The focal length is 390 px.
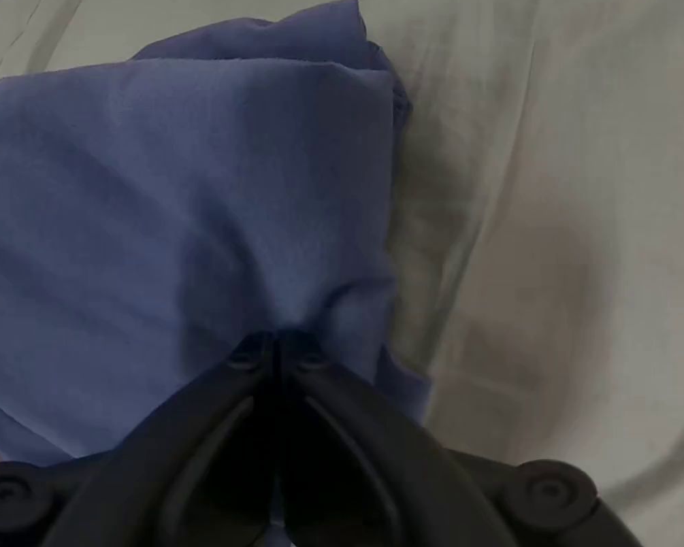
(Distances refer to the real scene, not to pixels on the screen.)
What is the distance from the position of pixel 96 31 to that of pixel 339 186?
234mm

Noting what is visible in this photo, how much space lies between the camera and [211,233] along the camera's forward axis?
100 mm

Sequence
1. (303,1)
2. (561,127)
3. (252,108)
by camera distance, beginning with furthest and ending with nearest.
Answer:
1. (303,1)
2. (561,127)
3. (252,108)

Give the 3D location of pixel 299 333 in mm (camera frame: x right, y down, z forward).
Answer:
(-11, 16, 102)

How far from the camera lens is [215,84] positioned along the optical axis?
0.265ft

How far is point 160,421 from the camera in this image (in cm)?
6.8

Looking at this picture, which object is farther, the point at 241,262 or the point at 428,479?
the point at 241,262

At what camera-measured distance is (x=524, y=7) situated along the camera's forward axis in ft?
0.356

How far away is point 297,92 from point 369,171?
2.8 centimetres

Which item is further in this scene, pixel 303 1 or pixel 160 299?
pixel 303 1

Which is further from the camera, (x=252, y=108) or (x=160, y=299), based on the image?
(x=160, y=299)

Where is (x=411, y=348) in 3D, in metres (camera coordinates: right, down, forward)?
(0.020, 0.022, 0.109)

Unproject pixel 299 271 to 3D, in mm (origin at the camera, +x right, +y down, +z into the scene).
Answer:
(-10, 0, 97)

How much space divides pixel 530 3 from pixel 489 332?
4.50 inches

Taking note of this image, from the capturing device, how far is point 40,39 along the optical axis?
22.2cm

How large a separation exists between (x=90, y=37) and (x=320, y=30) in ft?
0.663

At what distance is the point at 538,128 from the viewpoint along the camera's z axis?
105mm

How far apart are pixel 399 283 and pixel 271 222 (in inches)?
1.63

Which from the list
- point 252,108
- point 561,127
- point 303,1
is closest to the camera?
point 252,108

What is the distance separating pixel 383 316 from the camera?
0.104 metres

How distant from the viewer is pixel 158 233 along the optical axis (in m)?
0.103

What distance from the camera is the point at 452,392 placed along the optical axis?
0.344 feet

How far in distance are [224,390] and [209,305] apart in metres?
0.032
